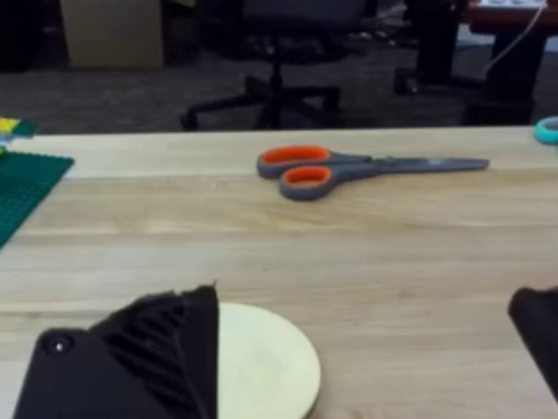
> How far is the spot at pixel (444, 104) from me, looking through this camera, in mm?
approx. 2878 mm
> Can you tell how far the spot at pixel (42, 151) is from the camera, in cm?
approx. 62.0 cm
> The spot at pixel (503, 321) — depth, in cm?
approx. 44.3 cm
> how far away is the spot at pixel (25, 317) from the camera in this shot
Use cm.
approx. 42.2 cm
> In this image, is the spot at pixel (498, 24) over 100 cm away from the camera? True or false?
true
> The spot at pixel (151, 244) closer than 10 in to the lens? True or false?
false
